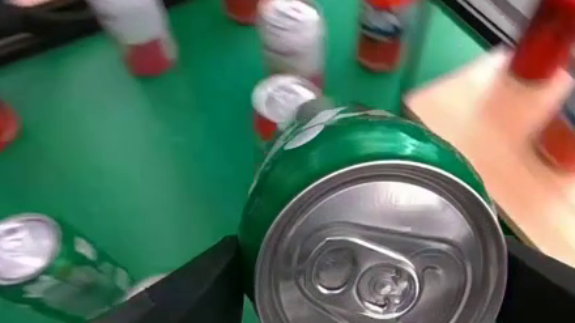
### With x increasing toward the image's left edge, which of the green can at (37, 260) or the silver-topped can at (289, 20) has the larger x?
the green can

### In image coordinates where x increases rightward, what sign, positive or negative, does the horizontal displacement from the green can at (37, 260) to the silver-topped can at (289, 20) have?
positive

